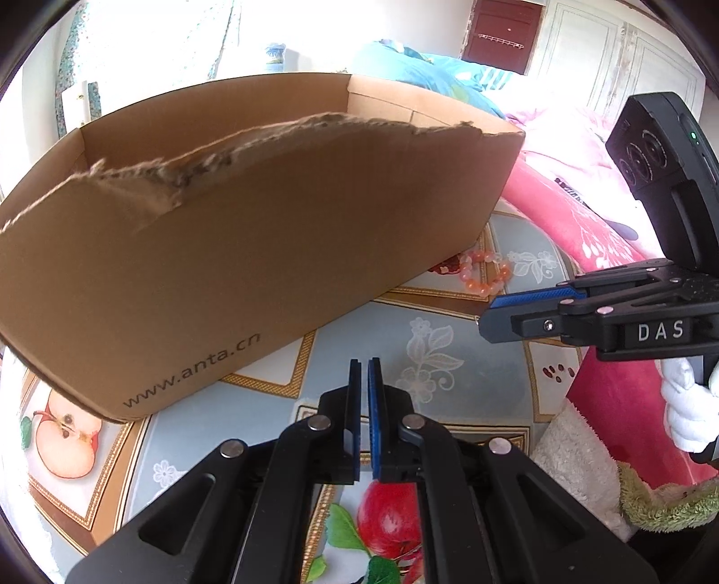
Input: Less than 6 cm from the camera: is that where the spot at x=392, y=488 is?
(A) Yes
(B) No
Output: (B)
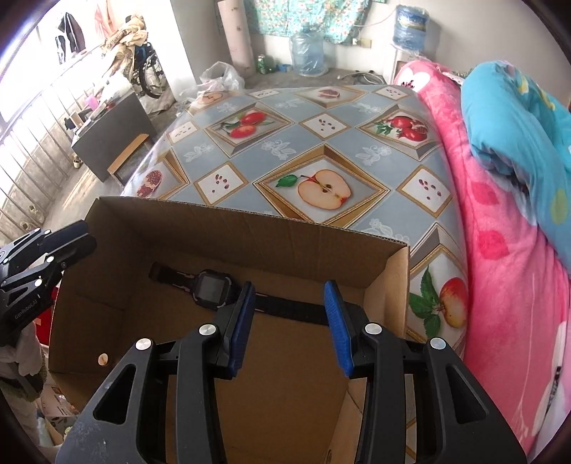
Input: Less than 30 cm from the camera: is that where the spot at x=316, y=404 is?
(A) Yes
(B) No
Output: (A)
